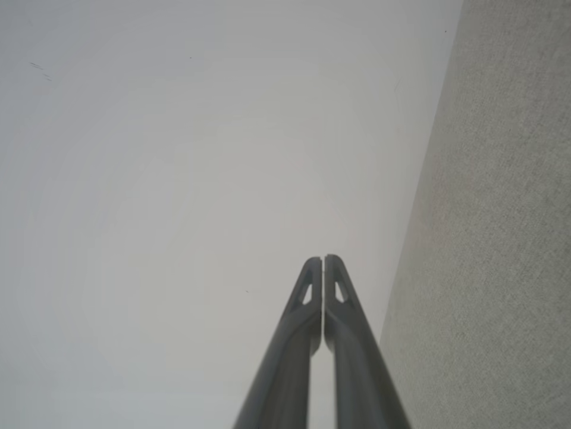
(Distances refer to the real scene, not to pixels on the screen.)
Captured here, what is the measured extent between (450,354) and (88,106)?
1.905 ft

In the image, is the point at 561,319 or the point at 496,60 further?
the point at 496,60

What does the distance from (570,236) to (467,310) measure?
12.1 cm

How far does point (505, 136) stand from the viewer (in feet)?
0.632

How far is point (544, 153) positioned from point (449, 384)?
226 mm

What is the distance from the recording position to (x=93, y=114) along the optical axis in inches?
18.69

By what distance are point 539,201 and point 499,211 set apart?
38 mm

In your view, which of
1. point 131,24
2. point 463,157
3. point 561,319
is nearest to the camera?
point 561,319

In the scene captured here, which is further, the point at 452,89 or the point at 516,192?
the point at 452,89

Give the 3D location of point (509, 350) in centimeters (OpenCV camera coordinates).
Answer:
(15.0, 9.1, 18.0)

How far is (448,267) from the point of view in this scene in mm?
274

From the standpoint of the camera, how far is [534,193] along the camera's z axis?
16.2 centimetres

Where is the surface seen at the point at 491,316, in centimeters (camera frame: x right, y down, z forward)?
(15.2, 7.6, 20.2)

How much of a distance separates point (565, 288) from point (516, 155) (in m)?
0.089

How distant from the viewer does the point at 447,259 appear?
0.910 ft

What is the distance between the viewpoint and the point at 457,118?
0.900ft

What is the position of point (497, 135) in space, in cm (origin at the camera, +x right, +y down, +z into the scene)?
(15.8, -5.9, 20.2)

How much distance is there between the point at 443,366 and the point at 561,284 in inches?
6.95

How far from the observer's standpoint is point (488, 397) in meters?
0.201

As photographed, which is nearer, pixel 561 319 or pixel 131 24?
pixel 561 319

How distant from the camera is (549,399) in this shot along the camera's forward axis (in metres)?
0.147

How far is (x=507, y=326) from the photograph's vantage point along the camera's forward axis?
0.598 feet

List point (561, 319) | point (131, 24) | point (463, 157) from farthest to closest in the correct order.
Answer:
point (131, 24)
point (463, 157)
point (561, 319)
